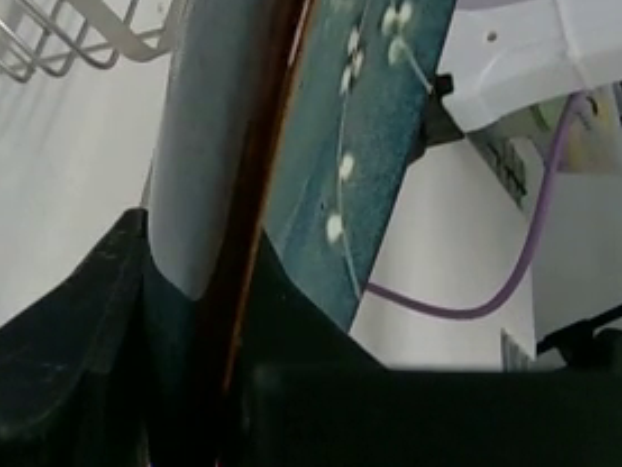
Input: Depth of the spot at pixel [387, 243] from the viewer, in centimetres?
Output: About 82.7cm from the camera.
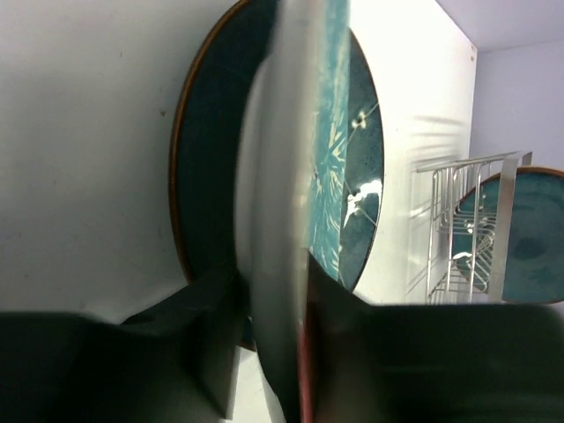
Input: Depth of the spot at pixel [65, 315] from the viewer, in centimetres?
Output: About 3.4cm from the camera.
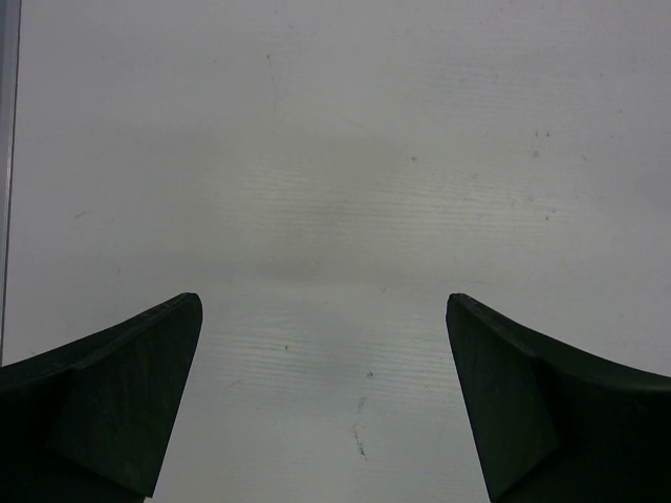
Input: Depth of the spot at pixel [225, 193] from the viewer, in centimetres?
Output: About 28.7cm from the camera.
